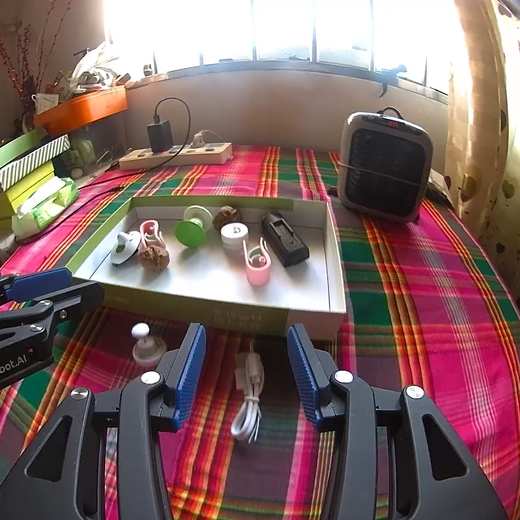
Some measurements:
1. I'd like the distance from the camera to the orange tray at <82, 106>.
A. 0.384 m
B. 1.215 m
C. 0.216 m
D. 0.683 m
A
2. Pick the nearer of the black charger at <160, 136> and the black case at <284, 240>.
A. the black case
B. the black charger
A
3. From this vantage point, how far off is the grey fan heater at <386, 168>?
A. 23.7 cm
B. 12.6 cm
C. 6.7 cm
A
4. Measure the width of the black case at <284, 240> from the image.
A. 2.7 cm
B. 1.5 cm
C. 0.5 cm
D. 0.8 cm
A
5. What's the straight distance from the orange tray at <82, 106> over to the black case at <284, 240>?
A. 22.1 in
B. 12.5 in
A
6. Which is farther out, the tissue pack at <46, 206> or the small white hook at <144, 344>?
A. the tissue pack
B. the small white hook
A
